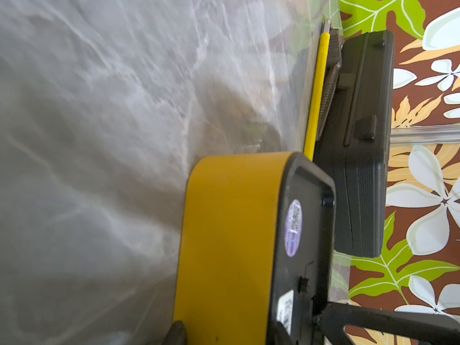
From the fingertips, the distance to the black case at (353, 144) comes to 21.6 centimetres.
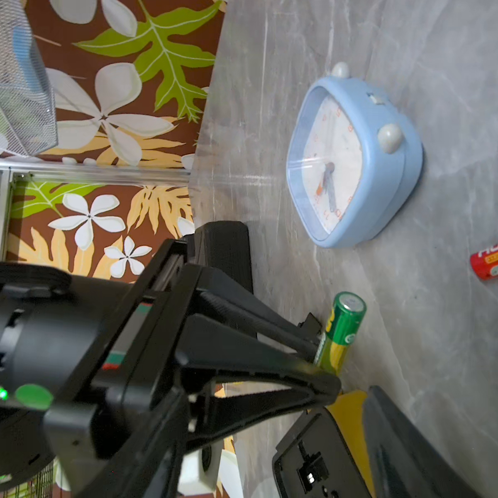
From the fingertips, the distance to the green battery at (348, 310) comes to 4.5 centimetres.
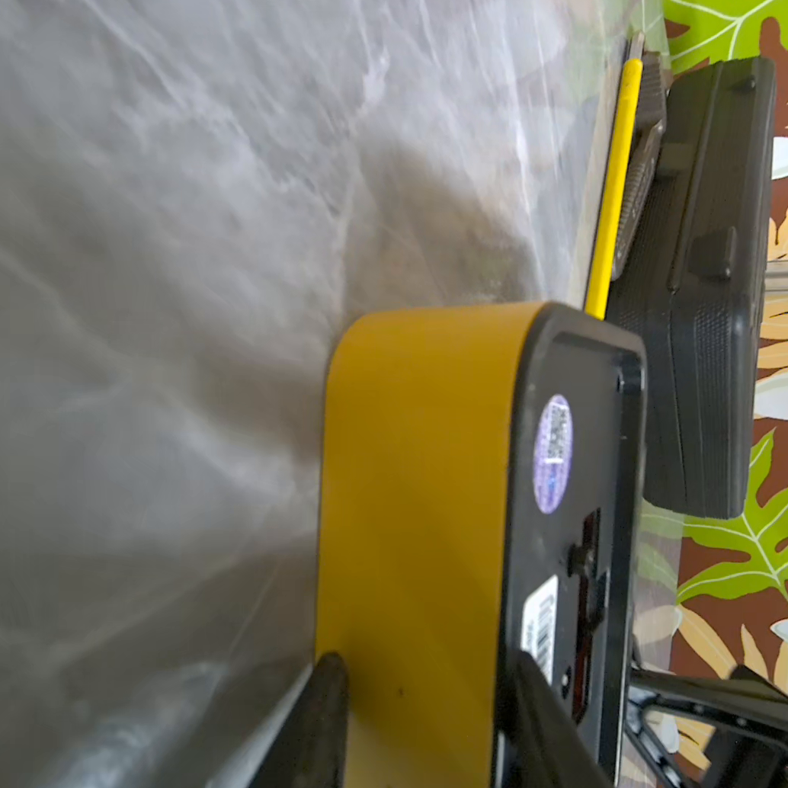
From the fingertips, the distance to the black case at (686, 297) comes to 21.1 centimetres.
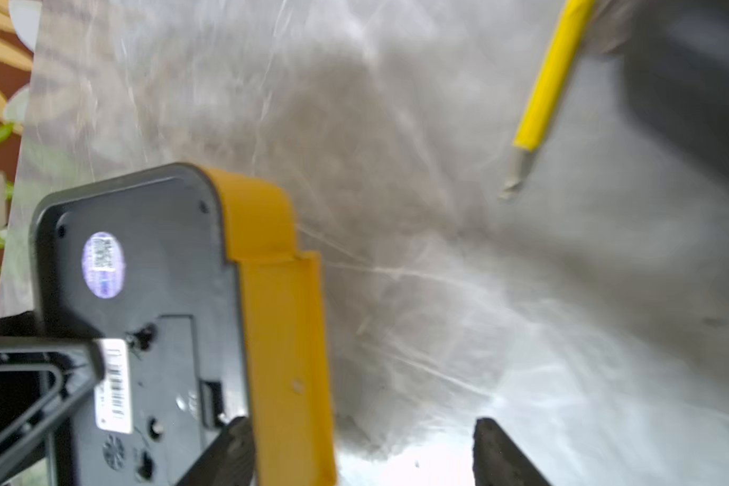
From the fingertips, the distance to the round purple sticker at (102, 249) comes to 11.9 centimetres.
